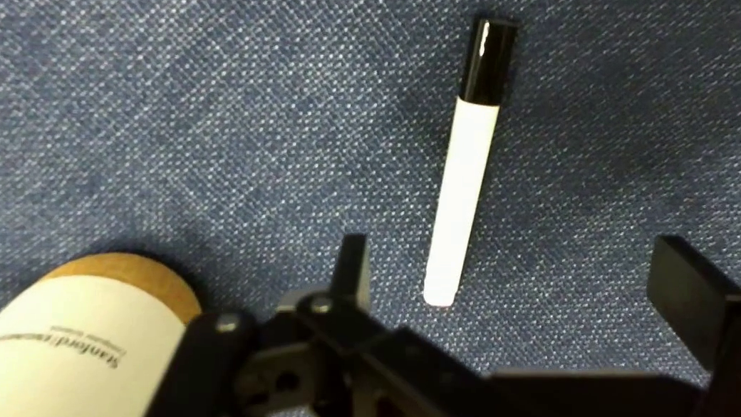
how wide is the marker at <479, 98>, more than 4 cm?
no
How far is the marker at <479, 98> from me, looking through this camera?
approximately 20.5 cm
